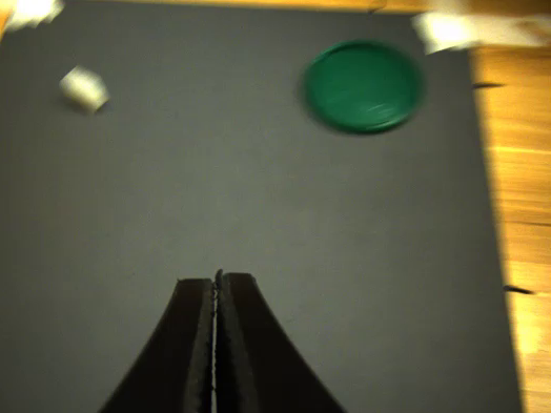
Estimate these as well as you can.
Suppose a gap were cut just big enough for the terminal to drop through. Could the lid be dropped through it? Format: JSON
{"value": "no"}
To push the lid toward the terminal, which side of the lid does my hand go on, left or right, from the camera's view? Format: JSON
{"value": "right"}
Would the claim that the terminal is smaller than the lid be incorrect for the real objects? Format: JSON
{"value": "no"}
Want the terminal farther from the image centre? Push it from which side, right or left? Format: JSON
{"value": "right"}
